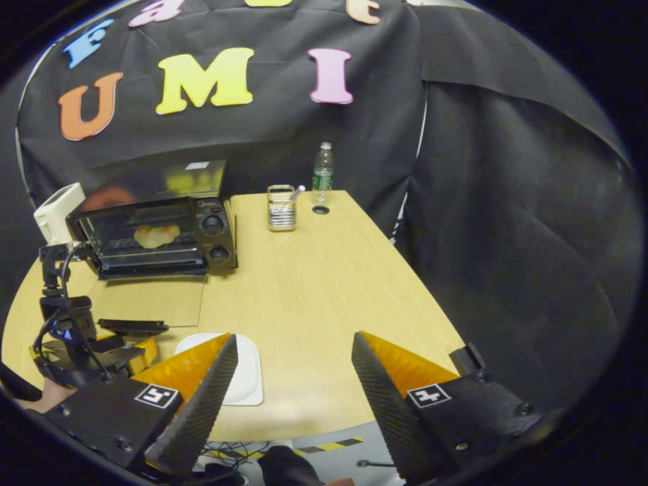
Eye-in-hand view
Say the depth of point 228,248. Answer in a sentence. From the look of it, point 228,248 is 40.7 centimeters from the camera.
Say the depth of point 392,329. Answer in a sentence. From the look of it, point 392,329 is 36.7 centimeters from the camera.
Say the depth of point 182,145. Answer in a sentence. From the look of it, point 182,145 is 67.8 centimeters from the camera.
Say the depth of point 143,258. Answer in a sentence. From the look of it, point 143,258 is 37.2 centimeters from the camera.
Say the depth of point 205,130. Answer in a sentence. From the look of it, point 205,130 is 68.4 centimeters from the camera.
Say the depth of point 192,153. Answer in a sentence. From the look of it, point 192,153 is 71.0 centimeters from the camera.
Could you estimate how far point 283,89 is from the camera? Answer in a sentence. Measured from the camera, point 283,89 is 69.0 centimeters away.
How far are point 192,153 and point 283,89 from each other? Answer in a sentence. Point 192,153 and point 283,89 are 43.8 centimeters apart.
